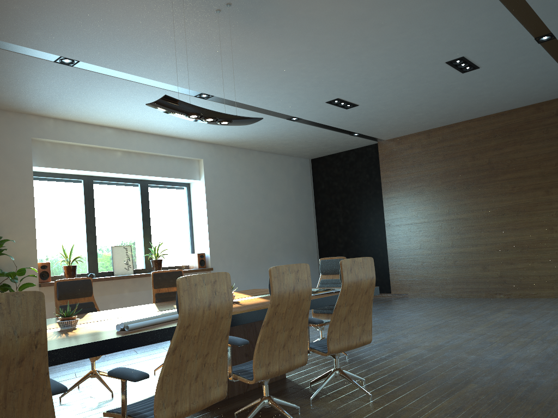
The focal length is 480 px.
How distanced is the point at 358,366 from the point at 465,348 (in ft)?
4.38

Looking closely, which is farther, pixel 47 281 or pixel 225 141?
pixel 225 141

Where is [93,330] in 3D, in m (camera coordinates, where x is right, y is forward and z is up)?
(-1.20, 3.11, -0.64)

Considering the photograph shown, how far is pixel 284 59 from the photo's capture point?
246 inches

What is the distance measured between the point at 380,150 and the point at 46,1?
27.3 ft

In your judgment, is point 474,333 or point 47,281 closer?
point 474,333

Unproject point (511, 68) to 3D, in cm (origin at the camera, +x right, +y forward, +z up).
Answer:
(348, 723, 244)

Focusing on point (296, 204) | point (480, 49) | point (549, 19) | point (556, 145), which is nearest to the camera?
point (549, 19)

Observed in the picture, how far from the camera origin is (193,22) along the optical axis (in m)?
5.09

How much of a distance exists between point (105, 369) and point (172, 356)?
3872 millimetres

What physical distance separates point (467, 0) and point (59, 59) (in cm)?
465

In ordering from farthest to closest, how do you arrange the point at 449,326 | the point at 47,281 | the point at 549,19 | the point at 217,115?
the point at 47,281
the point at 449,326
the point at 549,19
the point at 217,115

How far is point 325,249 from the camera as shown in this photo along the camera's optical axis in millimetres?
12683

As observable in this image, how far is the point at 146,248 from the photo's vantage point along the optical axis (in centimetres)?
953

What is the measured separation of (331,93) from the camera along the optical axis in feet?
25.3

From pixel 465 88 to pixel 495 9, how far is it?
2.75 meters

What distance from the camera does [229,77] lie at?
6712 mm

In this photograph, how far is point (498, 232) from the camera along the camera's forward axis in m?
9.71

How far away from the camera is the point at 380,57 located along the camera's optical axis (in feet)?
21.0

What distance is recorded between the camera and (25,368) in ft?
6.48

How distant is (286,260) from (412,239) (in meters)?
3.05

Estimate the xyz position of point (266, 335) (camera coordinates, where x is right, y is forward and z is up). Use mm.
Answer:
(-79, 3101, -671)

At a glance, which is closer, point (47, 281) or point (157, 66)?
point (157, 66)
